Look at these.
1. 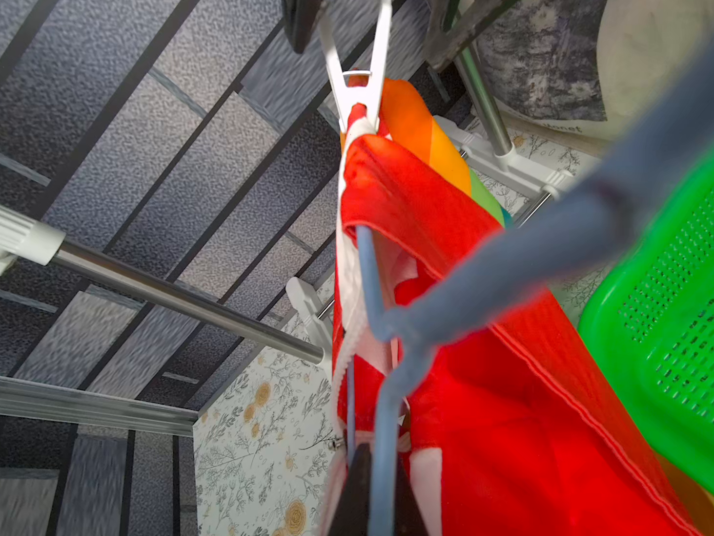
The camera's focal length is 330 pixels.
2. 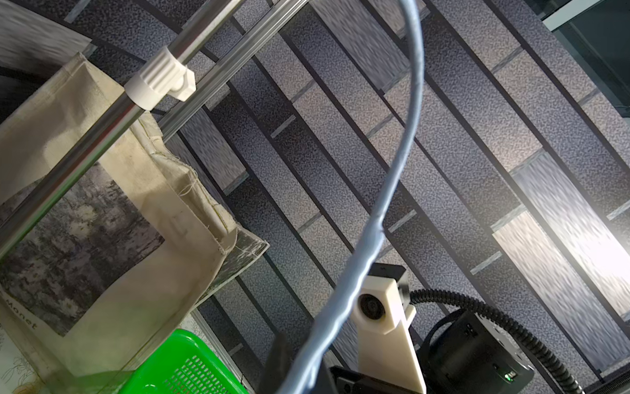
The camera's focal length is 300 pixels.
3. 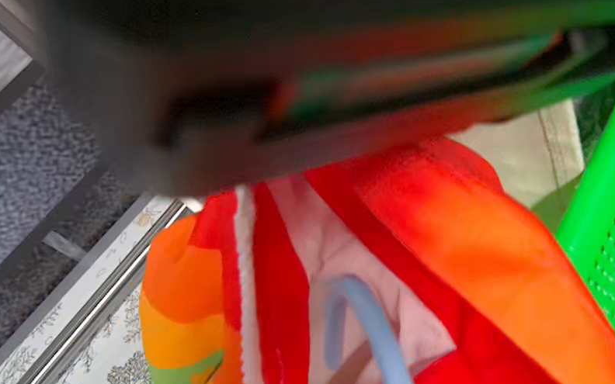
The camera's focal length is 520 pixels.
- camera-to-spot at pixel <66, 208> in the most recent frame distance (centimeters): 50.1
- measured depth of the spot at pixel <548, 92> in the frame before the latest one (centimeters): 62.7
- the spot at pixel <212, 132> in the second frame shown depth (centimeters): 71.5
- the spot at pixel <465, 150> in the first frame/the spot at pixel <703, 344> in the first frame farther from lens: spot at pixel <465, 150> in the first frame
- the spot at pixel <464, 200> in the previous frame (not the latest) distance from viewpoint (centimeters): 66.6
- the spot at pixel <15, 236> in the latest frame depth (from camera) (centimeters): 48.6
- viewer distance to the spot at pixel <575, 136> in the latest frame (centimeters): 19.0
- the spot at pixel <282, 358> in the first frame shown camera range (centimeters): 60.9
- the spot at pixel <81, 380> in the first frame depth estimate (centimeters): 58.3
